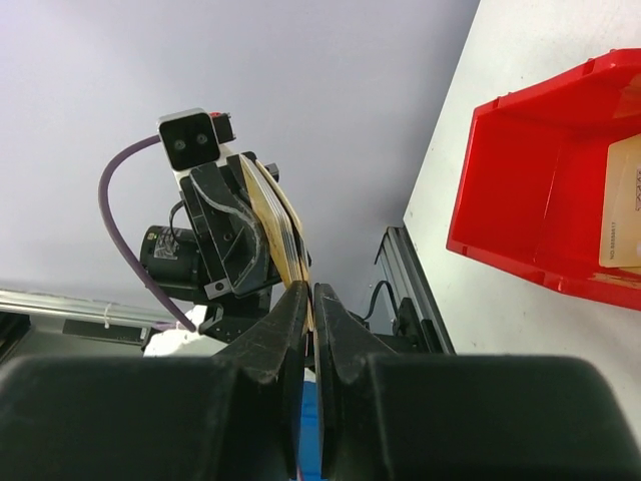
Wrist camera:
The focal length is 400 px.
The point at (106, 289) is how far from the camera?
81.2cm
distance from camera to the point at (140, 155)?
65.6cm
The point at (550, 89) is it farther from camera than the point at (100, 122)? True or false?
false
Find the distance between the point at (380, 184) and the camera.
72.0cm
